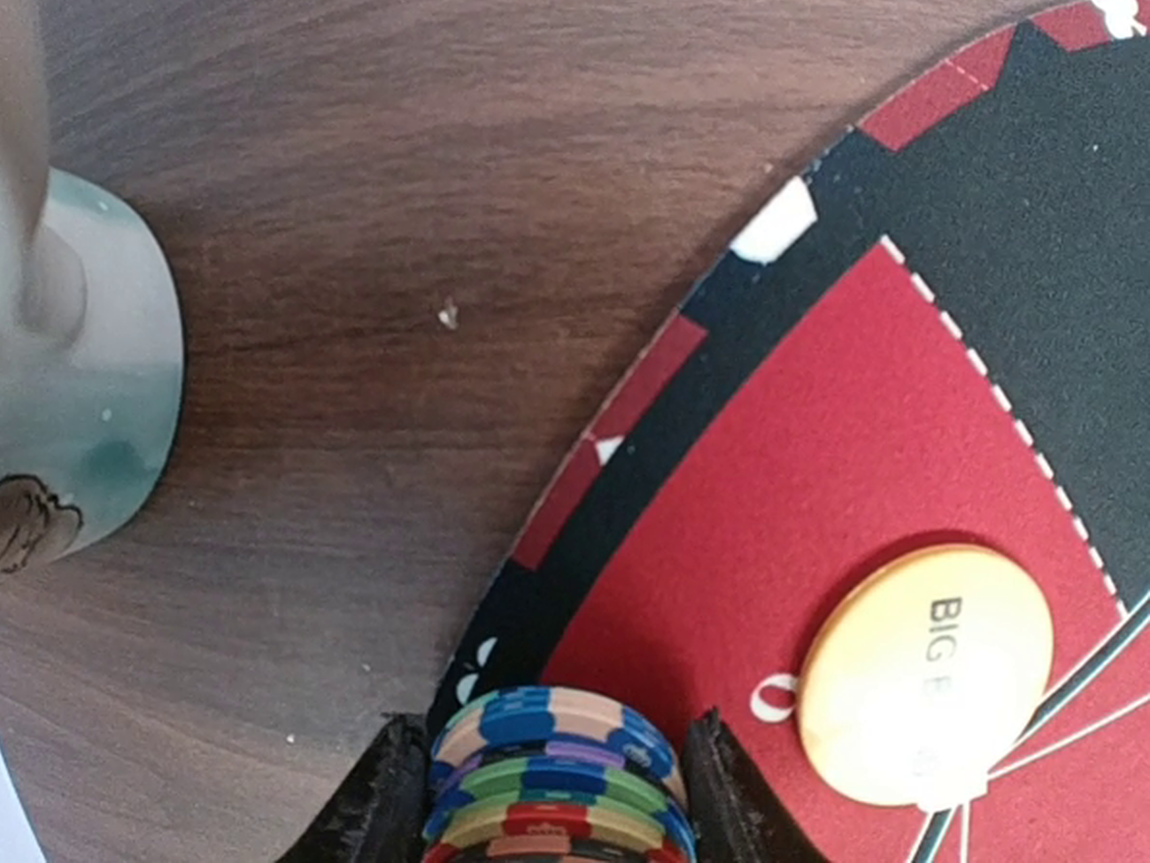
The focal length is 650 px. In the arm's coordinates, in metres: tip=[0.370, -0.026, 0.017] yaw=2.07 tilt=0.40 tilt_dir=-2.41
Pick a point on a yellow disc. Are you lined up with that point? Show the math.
Yellow disc: at (925, 670)
Where the gripper would land: (556, 750)
Error right in the picture ≈ 0.061 m
Error up in the picture ≈ 0.011 m
Picture right, in the arm's axes = (cos(yaw), sin(yaw)) = (cos(2.07), sin(2.07)) = (-0.479, 0.878)
Picture up, in the arm's axes = (-sin(yaw), cos(yaw)) = (-0.878, -0.479)
Move = error right × picture right + error up × picture up = 0.061 × (-0.479, 0.878) + 0.011 × (-0.878, -0.479) = (-0.039, 0.048) m
New position = tip + move = (0.370, -0.026) + (-0.039, 0.048) = (0.331, 0.022) m
Length of the move = √((-0.039)² + 0.048²) = 0.062 m
Lined up (within 0.02 m)? 0.062 ≥ 0.02, so no
